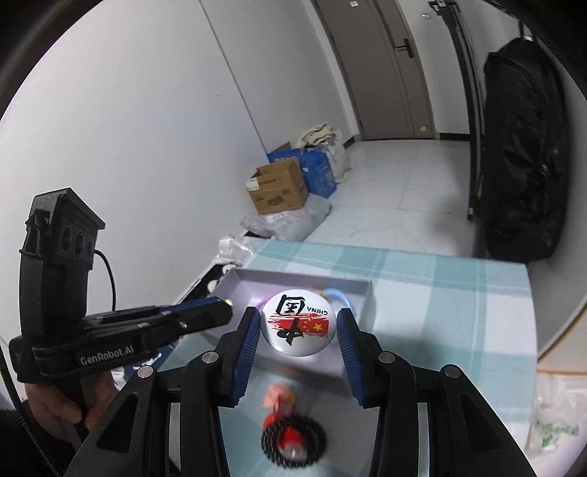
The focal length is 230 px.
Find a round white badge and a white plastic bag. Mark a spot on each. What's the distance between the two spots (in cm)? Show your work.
Round white badge: pixel (298, 323), depth ≈ 11.5 cm
White plastic bag: pixel (292, 226), depth ≈ 107.2 cm
Difference across the image ≈ 17.6 cm
Depth difference = 107.2 - 11.5 = 95.7 cm
Total distance = sqrt(difference across the image^2 + depth difference^2) = sqrt(17.6^2 + 95.7^2) = 97.3 cm
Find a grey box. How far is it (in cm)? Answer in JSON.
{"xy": [245, 287], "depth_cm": 30.6}
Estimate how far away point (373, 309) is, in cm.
22.3
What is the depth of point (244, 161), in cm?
116.4
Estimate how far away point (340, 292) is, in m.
0.222
